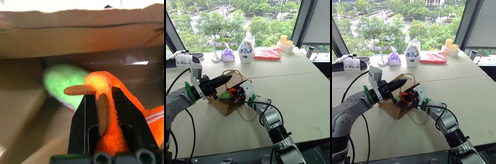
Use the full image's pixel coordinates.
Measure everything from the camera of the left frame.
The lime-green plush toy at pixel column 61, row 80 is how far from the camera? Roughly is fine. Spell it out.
eight inches
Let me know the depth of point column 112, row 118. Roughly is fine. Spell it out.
three inches
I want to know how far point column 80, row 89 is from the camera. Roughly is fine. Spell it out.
four inches
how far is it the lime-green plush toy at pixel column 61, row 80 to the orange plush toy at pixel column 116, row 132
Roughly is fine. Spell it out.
six inches
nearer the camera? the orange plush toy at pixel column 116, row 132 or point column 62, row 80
the orange plush toy at pixel column 116, row 132
